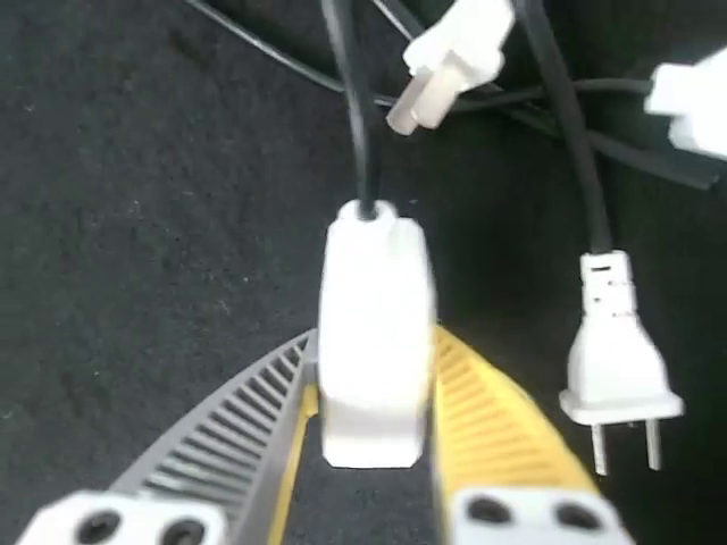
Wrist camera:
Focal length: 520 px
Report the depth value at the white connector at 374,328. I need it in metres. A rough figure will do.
0.10 m
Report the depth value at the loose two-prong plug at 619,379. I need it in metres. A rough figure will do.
0.12 m
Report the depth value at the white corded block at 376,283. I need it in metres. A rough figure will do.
0.10 m
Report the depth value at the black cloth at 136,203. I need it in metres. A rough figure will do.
0.14 m
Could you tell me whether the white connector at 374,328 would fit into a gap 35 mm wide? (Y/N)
Y
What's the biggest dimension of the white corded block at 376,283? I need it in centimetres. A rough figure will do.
6 cm
